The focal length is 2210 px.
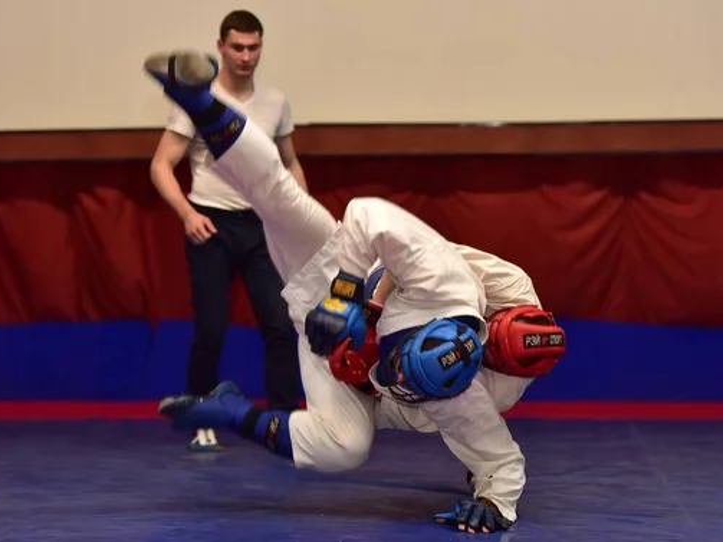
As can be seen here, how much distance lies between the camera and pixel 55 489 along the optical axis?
737cm

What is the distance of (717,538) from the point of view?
621 centimetres

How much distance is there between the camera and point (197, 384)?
8.58 meters

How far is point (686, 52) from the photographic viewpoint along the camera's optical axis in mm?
10045

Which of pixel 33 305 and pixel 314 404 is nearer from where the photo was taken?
pixel 314 404

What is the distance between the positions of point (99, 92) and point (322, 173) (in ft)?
3.66

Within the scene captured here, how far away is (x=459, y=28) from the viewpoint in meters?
10.1

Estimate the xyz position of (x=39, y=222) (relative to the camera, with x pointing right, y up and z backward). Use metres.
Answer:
(-1.55, 0.23, -10.62)

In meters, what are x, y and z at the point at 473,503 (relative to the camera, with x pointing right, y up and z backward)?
(0.32, -0.67, -6.35)

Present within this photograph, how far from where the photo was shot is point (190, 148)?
897 cm

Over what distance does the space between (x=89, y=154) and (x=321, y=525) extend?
13.6ft

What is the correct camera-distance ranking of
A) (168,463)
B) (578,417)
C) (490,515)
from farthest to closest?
(578,417) → (168,463) → (490,515)

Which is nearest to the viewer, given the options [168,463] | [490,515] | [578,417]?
[490,515]

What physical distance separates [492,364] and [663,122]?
11.8ft

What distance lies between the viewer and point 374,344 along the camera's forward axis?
6.66m

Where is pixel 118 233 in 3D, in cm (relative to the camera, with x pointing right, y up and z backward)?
(-116, 18, -1055)

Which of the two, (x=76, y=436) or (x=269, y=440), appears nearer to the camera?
(x=269, y=440)

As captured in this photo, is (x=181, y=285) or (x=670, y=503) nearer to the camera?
(x=670, y=503)

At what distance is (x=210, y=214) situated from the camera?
28.8 feet

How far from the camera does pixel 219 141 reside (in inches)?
251

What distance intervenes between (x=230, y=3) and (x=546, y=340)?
4.33 metres

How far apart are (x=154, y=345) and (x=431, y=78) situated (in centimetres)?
186

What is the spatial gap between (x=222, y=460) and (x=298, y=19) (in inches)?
108
